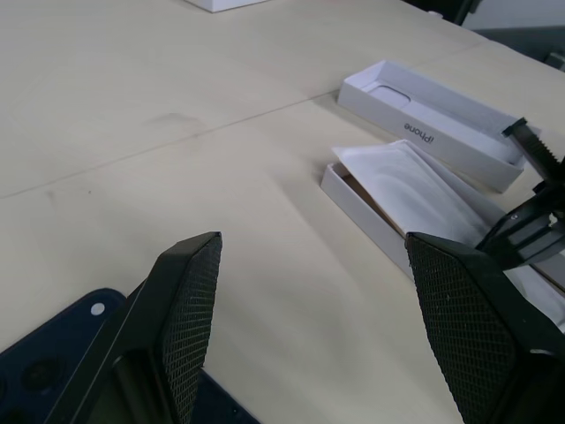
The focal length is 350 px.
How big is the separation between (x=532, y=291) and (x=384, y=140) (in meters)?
0.175

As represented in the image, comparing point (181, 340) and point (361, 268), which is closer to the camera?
point (181, 340)

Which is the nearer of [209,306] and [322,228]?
[209,306]

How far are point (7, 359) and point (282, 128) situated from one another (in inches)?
9.64

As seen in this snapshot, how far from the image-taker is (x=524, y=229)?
0.687 feet

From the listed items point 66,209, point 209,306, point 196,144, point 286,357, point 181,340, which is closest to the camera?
point 181,340

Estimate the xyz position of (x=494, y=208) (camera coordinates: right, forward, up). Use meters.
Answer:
(0.161, 0.261, 0.004)

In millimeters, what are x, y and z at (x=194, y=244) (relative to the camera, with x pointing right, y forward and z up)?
(-22, 87, -8)

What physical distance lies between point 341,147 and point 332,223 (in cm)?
9.6

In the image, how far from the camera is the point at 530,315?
0.060 metres

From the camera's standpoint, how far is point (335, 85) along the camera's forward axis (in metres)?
0.390

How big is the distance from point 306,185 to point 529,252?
14.9cm

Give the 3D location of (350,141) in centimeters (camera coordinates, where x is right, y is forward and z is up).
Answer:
(6.1, 31.6, 6.5)

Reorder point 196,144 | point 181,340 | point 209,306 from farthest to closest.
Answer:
point 196,144
point 209,306
point 181,340

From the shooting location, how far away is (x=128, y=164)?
248mm

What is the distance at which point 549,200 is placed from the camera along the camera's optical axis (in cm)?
20.2

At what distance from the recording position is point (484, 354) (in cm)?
6.4

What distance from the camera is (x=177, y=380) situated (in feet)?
0.210

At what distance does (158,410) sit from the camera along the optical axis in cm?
6.2

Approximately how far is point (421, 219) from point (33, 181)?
10.43 inches

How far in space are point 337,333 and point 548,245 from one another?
0.138 meters

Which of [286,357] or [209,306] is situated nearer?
[209,306]

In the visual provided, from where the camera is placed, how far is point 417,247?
0.307ft
